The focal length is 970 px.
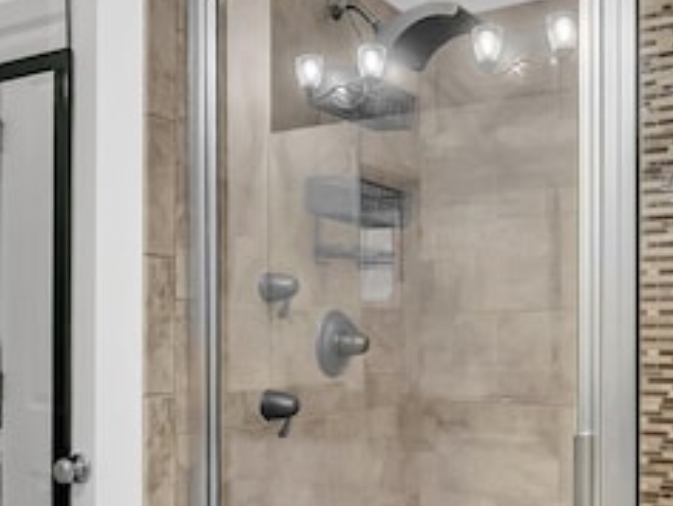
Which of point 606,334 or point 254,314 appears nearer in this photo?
point 606,334

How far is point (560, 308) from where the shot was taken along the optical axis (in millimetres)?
1470

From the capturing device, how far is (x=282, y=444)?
1.75 metres

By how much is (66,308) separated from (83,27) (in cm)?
59

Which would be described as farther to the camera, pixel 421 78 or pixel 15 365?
pixel 15 365

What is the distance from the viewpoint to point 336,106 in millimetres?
1734

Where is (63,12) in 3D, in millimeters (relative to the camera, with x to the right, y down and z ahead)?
(-577, -500, 2125)

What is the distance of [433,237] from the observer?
5.31 feet

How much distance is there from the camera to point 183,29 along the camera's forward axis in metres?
1.82

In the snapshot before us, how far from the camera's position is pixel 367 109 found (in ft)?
5.60

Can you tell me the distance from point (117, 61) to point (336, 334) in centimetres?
62

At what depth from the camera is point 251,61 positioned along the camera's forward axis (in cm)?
180

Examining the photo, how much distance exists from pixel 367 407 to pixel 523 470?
1.01 feet

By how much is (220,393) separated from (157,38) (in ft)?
2.10

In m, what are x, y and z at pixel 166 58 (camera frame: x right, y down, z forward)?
(-0.30, -0.34, 1.78)

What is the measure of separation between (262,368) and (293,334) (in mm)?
87

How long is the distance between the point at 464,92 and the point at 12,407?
3.89 feet

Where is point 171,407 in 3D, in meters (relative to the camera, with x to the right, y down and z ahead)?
(-0.30, 0.28, 1.72)

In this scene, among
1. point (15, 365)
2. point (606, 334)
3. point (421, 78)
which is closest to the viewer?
point (606, 334)

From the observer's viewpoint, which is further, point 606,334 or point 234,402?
point 234,402

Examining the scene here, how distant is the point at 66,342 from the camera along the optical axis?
6.63 feet

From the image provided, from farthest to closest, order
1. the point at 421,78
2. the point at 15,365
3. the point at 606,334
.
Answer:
the point at 15,365 > the point at 421,78 > the point at 606,334

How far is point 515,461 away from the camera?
5.15 feet
